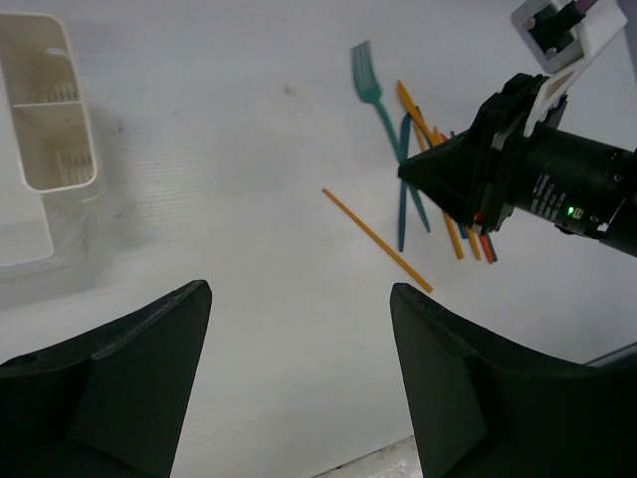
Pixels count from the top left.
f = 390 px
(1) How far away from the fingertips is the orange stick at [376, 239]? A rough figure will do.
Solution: approx 34 centimetres
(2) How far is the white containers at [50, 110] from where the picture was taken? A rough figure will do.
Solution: Approximately 27 centimetres.
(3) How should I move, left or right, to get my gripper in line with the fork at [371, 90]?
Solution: Should be right.
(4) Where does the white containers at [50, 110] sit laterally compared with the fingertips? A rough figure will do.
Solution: From here, 18 centimetres to the left.
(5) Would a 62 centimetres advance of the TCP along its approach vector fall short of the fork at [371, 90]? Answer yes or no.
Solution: No
